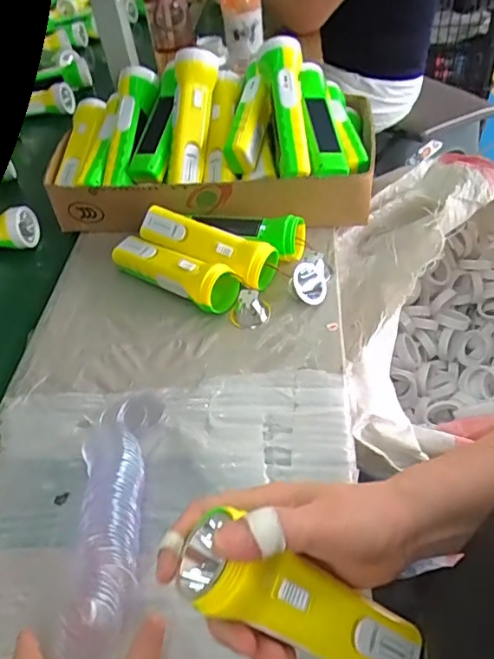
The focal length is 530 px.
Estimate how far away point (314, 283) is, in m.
0.566
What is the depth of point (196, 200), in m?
0.546
